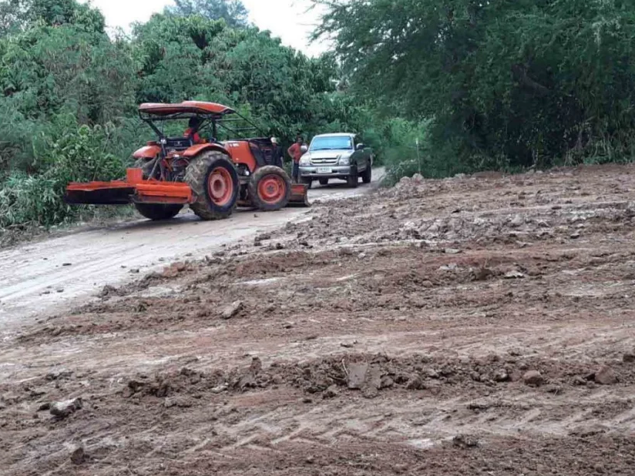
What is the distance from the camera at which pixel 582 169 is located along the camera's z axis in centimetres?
2094

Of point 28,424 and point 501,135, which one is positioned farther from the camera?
point 501,135

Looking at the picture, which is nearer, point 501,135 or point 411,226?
point 411,226

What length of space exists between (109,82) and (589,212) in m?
15.3

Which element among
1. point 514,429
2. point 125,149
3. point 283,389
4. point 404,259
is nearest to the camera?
point 514,429

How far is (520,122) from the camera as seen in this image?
80.2 ft

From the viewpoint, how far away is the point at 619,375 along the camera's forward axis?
5.04m

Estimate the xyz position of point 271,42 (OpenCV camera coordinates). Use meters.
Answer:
(-1.66, -7.07, 32.12)

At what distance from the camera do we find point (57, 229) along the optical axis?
16546 mm

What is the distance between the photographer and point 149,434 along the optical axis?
474cm

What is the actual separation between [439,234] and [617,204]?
2.99m

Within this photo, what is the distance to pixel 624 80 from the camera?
2283cm

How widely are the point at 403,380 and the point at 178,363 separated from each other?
5.66 feet

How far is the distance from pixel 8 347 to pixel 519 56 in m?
16.9

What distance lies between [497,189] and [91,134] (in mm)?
8659

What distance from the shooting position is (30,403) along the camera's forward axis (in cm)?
553

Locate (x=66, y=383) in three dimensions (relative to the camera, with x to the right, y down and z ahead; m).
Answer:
(-1.66, 0.96, 5.88)

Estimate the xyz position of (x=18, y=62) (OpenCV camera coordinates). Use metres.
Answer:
(-7.95, -4.65, 23.73)

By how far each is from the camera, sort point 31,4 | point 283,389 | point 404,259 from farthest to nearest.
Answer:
point 31,4 > point 404,259 > point 283,389

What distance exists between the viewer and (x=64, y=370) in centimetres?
623

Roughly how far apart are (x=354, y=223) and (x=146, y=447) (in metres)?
9.09

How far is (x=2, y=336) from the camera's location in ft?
25.6

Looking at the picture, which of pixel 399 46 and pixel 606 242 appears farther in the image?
pixel 399 46
